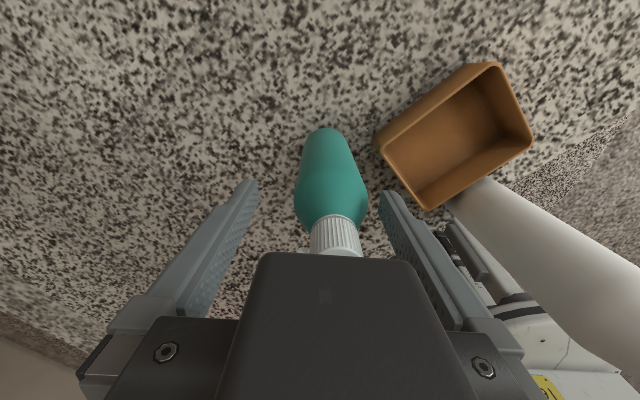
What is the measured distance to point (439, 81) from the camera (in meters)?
0.30

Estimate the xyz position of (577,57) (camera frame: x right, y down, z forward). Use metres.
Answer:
(0.295, -0.163, 0.289)

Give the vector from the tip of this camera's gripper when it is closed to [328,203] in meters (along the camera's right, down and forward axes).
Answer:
(0.005, 0.005, -0.016)

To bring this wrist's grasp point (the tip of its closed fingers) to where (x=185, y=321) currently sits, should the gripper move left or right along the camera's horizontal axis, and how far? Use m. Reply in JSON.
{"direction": "left", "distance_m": 0.031}

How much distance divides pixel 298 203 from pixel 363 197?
0.147 ft

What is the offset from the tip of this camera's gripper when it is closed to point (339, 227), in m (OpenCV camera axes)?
(0.011, 0.017, -0.035)

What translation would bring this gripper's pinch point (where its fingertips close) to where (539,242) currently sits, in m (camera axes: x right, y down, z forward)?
(0.179, 0.037, 0.036)

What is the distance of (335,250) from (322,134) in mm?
181

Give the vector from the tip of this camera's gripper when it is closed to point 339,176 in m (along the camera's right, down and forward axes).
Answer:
(0.013, -0.013, 0.000)

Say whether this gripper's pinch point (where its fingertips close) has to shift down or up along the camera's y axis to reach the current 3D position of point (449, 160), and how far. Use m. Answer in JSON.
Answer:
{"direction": "up", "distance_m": 0.051}

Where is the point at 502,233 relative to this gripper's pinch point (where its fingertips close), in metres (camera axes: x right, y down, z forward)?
(0.171, 0.034, 0.067)

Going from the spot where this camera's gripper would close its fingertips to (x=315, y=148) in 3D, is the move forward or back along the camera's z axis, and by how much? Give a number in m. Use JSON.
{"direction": "forward", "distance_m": 0.061}

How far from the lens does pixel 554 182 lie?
3.959 ft

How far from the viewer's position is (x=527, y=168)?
13.73 inches

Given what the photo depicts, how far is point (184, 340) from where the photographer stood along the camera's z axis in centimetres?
5.4

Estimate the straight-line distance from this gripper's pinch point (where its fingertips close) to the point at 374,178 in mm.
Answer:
203

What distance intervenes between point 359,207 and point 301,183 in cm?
4.4

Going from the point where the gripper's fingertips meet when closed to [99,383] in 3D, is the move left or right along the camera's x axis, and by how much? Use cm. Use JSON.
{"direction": "left", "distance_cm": 4.8}

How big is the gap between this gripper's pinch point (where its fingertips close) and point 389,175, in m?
0.21

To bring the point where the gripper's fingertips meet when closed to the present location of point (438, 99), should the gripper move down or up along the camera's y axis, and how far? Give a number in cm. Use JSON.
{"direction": "up", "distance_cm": 10.2}
